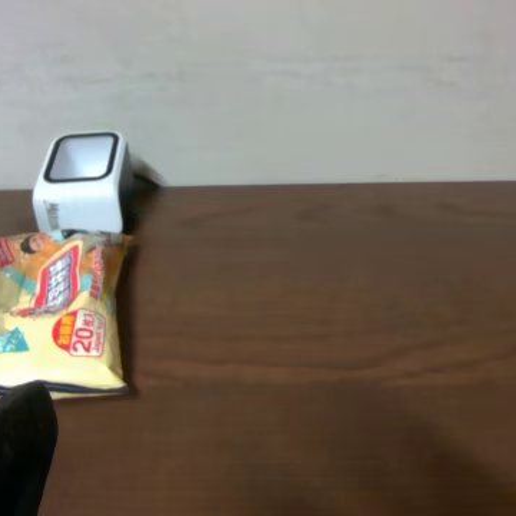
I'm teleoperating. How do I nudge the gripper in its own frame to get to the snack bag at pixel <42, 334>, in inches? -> 6.3 to the left / 3.9 down / 7.0 forward
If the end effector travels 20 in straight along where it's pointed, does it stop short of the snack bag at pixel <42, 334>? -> no
